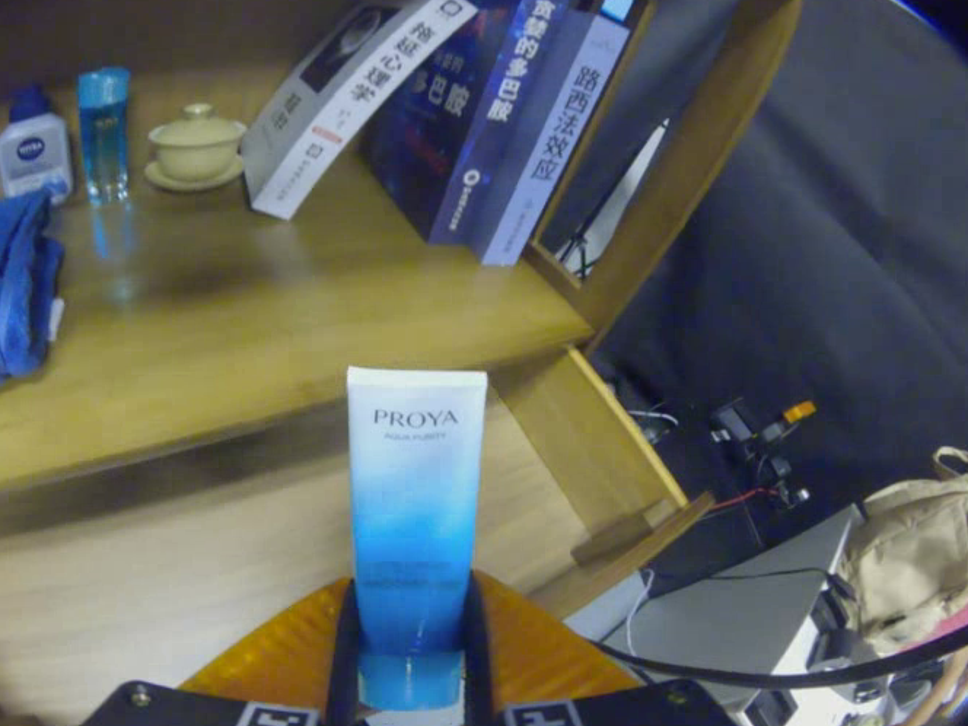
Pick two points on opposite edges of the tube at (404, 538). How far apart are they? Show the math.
True span ≈ 3.3 cm
Edge pixels: (353, 538), (474, 538)
Span in the image = 474 - 353 = 121 px
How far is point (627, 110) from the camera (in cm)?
63.3
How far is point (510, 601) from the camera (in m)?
0.124
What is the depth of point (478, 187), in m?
0.315
